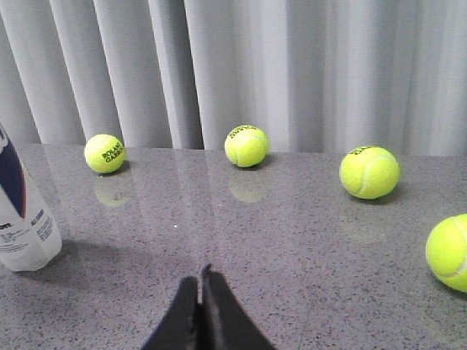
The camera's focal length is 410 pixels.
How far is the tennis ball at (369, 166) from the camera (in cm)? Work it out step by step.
Actual size: about 6.4 cm
Opposite edges: (369, 145), (369, 198)
Size in the image = 198 - 145 = 53 px
Depth = focal length * actual size / size in the image = 410 * 6.4 / 53 = 49.5 cm
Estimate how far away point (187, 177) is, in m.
0.666
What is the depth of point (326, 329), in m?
0.348
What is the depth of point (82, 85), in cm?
83.5
